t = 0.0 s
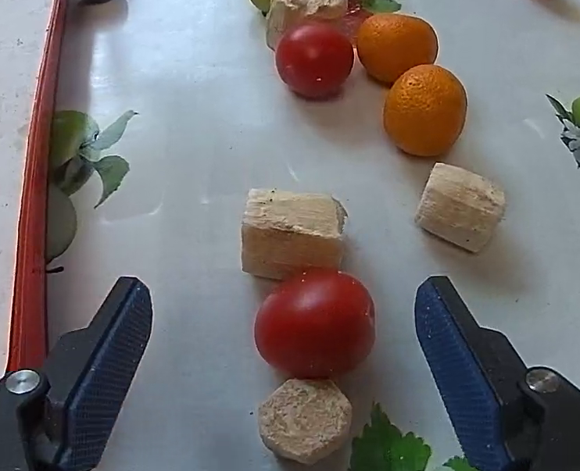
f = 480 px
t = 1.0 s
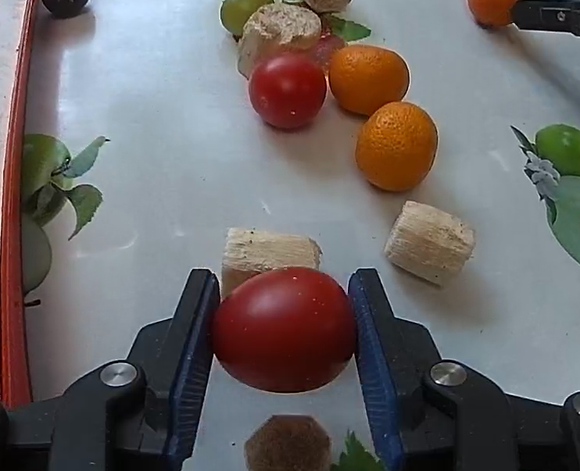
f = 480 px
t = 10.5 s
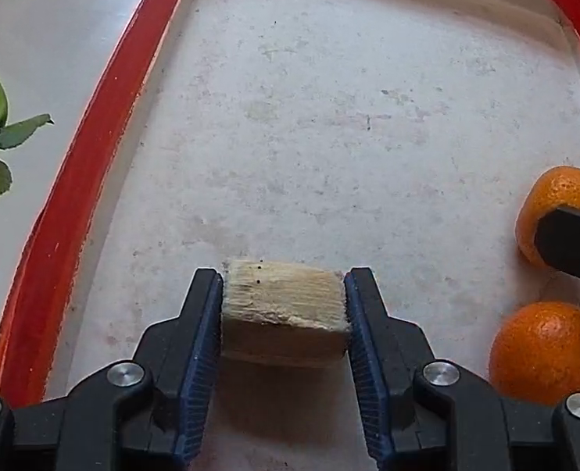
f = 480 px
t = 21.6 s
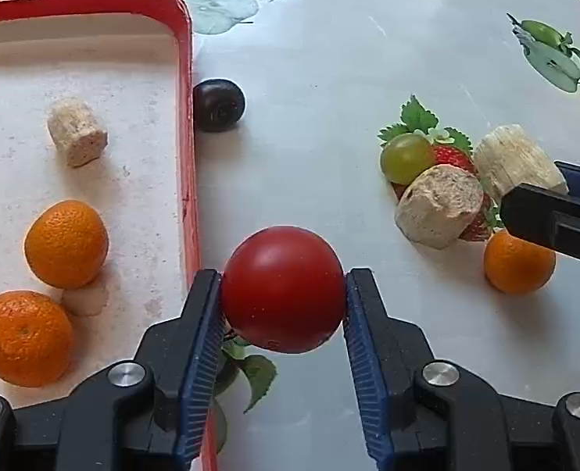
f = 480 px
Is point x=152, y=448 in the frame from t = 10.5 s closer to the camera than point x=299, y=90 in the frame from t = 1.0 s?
yes
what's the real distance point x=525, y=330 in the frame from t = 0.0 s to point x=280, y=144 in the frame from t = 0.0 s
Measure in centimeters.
11.6
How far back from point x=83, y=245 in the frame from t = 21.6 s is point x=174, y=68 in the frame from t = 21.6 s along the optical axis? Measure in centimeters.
8.7
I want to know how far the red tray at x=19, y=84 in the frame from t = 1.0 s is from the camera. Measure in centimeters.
16.2
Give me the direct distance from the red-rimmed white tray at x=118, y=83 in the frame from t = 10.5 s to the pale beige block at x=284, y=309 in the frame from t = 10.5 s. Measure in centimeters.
8.3
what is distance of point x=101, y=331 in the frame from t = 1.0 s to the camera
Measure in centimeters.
15.0
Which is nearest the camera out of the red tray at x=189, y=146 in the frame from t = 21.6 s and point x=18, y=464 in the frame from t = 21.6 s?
point x=18, y=464 in the frame from t = 21.6 s
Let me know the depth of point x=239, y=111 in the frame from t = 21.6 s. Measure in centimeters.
23.4
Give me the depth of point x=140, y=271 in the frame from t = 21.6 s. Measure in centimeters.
19.6
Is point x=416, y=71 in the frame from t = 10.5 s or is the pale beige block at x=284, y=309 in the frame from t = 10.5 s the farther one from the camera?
point x=416, y=71 in the frame from t = 10.5 s
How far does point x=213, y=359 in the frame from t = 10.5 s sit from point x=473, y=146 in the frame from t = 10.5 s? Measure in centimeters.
12.5
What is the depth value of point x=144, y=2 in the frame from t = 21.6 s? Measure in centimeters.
24.5
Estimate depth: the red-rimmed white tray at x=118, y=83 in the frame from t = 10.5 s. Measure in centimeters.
13.2
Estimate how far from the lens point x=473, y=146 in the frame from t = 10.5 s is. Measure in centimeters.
17.1
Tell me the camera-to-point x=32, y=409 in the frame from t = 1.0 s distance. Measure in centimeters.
7.6
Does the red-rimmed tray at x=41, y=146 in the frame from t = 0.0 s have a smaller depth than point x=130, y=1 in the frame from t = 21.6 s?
yes
